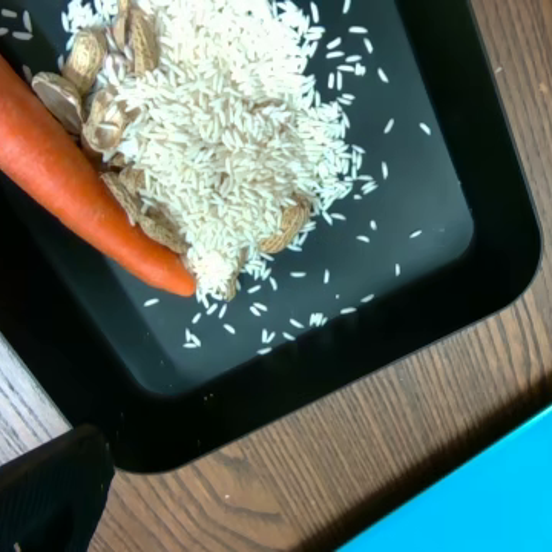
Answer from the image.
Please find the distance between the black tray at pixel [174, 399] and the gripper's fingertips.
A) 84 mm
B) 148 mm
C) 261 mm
B)
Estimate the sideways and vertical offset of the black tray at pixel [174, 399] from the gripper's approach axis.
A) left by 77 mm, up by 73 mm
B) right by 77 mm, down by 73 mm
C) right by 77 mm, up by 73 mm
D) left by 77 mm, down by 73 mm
D)
